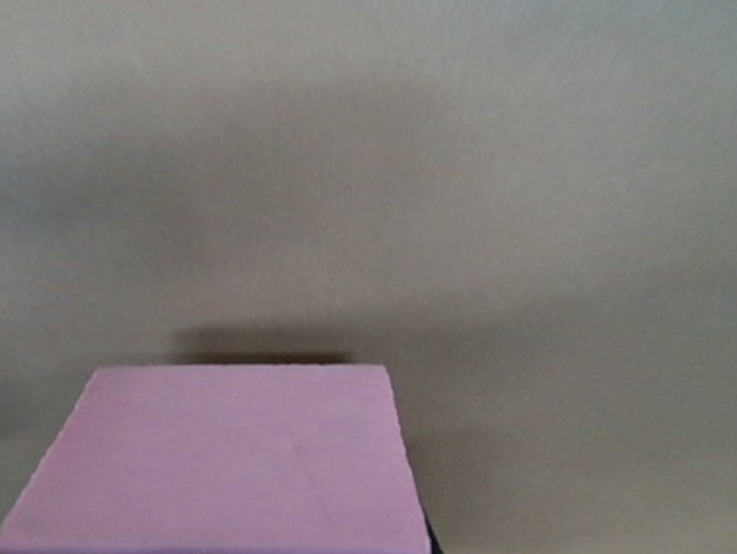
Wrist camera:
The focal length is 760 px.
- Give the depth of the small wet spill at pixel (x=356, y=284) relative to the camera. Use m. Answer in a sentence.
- The camera can't see the small wet spill from here.
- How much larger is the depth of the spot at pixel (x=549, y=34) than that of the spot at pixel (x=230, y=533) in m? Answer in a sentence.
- Taking the spot at pixel (x=230, y=533) as the reference, the spot at pixel (x=549, y=34) is farther away by 0.054 m.
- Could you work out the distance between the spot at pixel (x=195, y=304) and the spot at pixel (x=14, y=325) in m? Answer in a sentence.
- The distance separating the spot at pixel (x=195, y=304) and the spot at pixel (x=14, y=325) is roughly 0.044 m.
